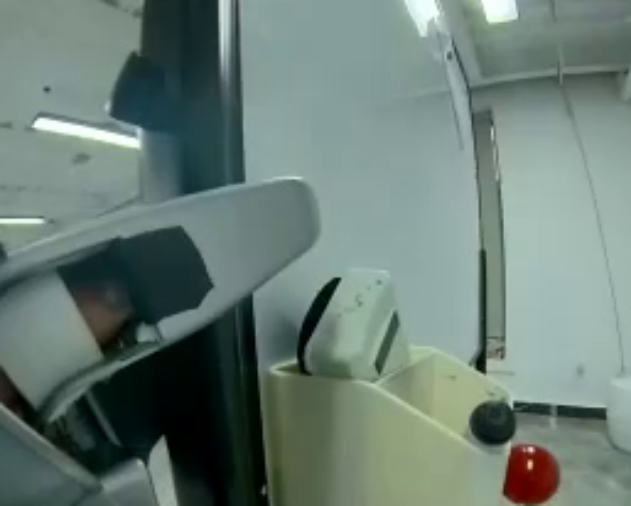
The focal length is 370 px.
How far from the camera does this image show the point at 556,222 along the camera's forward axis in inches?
97.55

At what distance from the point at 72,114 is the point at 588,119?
3.949 metres

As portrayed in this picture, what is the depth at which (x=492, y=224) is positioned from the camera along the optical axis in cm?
281.9

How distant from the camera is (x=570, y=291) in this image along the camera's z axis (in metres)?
2.366

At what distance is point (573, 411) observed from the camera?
7.270 feet

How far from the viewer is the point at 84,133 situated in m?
2.603

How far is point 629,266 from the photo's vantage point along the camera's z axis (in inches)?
85.60

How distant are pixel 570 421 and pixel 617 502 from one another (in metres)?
1.108

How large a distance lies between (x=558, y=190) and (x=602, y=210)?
337mm

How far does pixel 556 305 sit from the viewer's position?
241.0 cm

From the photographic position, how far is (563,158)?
2.490 metres

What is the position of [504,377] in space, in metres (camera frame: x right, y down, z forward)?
(1.450, 0.870, 2.532)

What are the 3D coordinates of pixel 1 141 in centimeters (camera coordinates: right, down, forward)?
(-277.8, -119.5, 285.9)

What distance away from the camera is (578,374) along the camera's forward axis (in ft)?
7.393

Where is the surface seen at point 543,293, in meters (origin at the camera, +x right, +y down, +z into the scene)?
(1.644, 0.216, 2.466)

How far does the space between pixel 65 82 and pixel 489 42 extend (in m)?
2.956

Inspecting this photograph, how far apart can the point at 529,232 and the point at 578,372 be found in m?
1.068

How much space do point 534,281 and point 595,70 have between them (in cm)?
156.5
